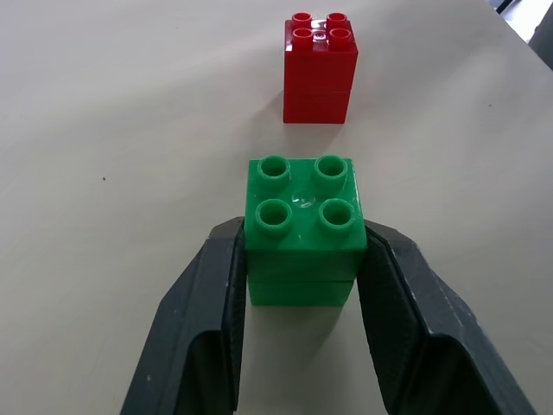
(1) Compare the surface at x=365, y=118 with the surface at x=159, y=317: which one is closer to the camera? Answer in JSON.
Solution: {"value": "surface at x=159, y=317"}
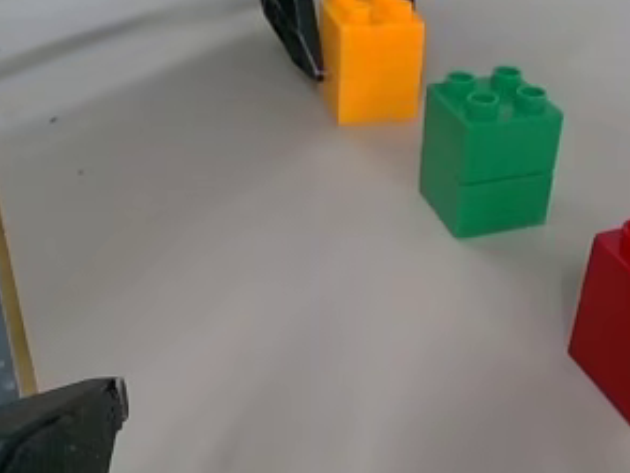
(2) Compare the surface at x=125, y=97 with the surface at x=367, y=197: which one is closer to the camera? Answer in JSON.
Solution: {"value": "surface at x=367, y=197"}
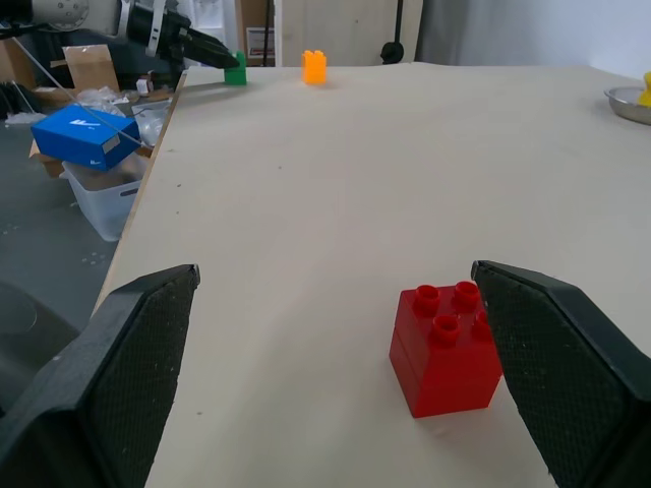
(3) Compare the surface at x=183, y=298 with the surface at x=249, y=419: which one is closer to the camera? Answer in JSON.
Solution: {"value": "surface at x=183, y=298"}
